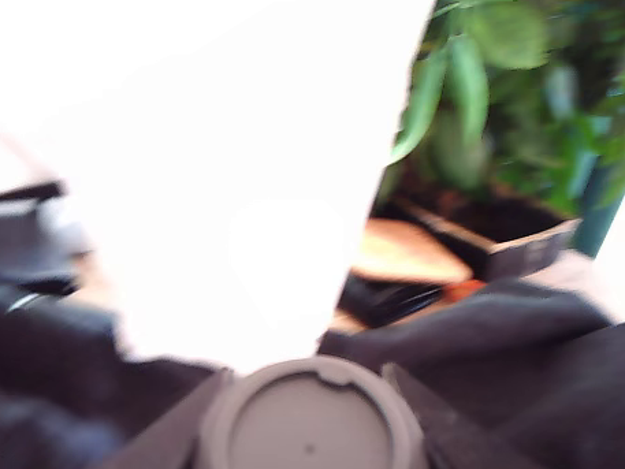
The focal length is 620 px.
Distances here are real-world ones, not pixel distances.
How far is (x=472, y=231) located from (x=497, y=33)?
161 millimetres

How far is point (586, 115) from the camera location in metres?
0.502

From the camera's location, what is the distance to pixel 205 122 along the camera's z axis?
277 millimetres

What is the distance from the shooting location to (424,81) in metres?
0.433

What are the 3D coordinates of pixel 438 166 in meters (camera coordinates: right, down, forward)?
(0.096, -0.052, 0.479)

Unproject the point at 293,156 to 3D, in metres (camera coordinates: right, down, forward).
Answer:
(-0.009, -0.038, 0.304)

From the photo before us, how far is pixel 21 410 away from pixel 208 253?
0.349ft

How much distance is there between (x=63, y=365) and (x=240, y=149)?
5.26 inches

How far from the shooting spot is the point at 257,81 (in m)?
0.283

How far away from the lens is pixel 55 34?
0.245m

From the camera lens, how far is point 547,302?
1.206 ft

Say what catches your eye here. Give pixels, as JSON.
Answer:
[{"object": "grey coffee capsule", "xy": [308, 451]}]

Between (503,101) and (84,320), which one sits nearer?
(84,320)

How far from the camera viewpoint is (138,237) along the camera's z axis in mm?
276

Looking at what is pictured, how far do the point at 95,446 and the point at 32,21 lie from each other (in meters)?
0.179

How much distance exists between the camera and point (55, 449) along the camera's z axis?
0.256 m
